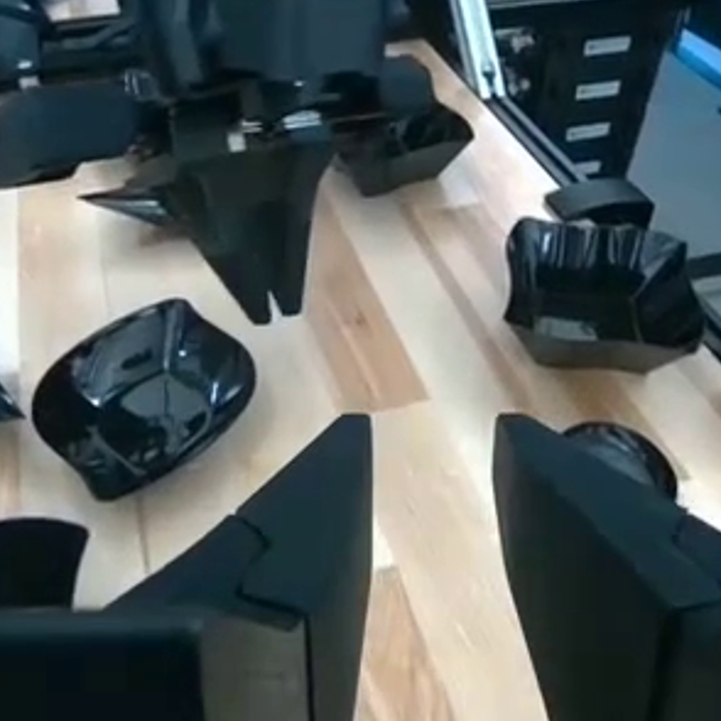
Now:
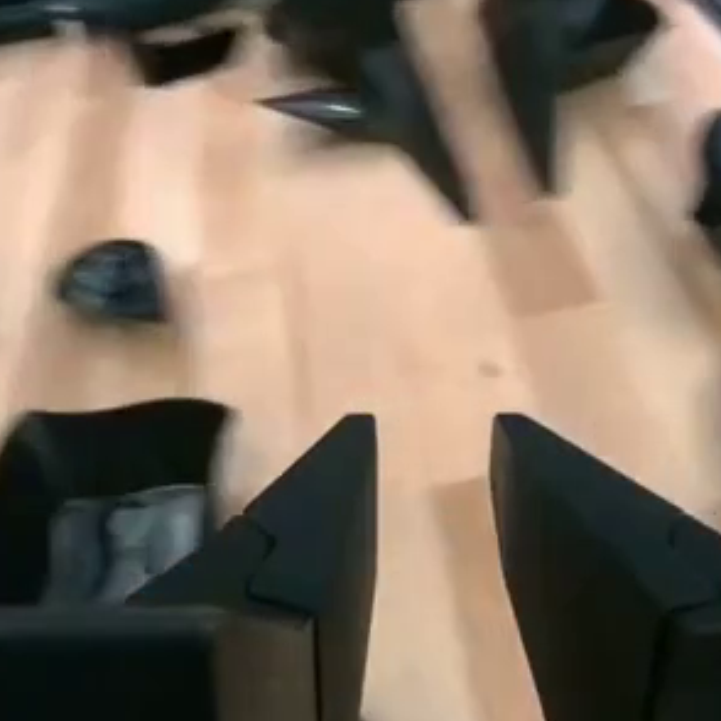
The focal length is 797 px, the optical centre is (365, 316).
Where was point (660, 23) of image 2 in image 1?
[472, 132]
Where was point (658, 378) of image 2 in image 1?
[485, 471]
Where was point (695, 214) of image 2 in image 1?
[505, 312]
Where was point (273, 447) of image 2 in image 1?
[112, 566]
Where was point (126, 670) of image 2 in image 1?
on the gripper
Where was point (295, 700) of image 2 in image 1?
on the gripper
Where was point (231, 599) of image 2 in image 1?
on the gripper
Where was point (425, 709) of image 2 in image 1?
out of view
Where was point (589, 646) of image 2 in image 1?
on the gripper
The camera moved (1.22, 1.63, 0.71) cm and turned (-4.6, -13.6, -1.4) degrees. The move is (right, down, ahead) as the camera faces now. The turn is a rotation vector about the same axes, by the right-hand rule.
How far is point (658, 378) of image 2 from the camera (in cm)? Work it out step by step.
In image 1: (485, 471)
Lens distortion: small
Without the rotation = (485, 471) rotated by (4.6, 13.6, 1.4) degrees = (683, 419)
Parallax in y = 419 - 378 = 41 px
Pixels from centre = 419 - 316 = 103 px
Depth = (focal length * move down - pixels from centre * move ahead) / parallax = (797 * 1.63 - 103 * 0.71) / 41 = (1299.11 - 73.13) / 41 = 1225.98 / 41 = 29.9 cm
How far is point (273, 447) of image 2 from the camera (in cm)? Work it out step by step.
In image 1: (112, 566)
Lens distortion: small
Without the rotation = (112, 566) rotated by (4.6, 13.6, 1.4) degrees = (307, 484)
Parallax in y = 484 - 447 = 37 px
Pixels from centre = 484 - 316 = 168 px
Depth = (focal length * move down - pixels from centre * move ahead) / parallax = (797 * 1.63 - 168 * 0.71) / 37 = (1299.11 - 119.28) / 37 = 1179.83 / 37 = 31.9 cm
